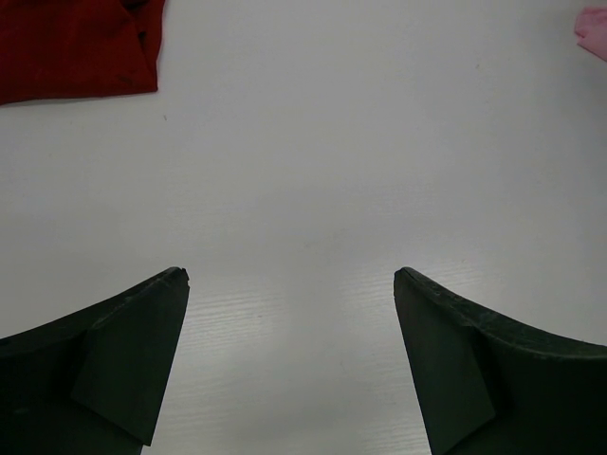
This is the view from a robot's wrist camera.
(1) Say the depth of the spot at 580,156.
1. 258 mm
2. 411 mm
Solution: 2
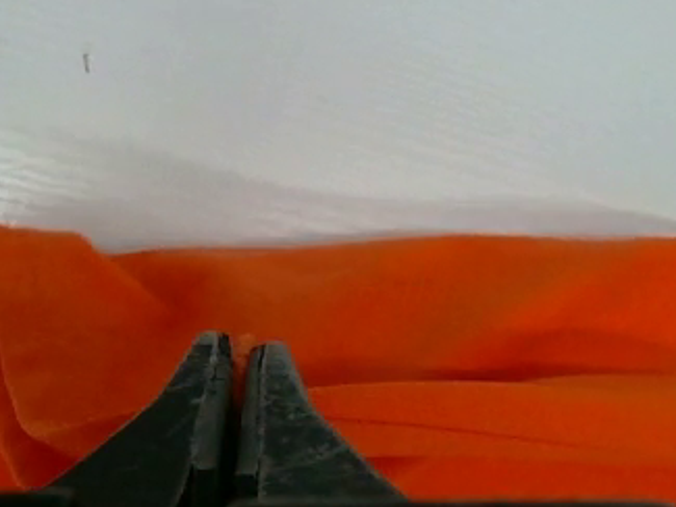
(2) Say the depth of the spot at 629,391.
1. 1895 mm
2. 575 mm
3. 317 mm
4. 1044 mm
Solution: 3
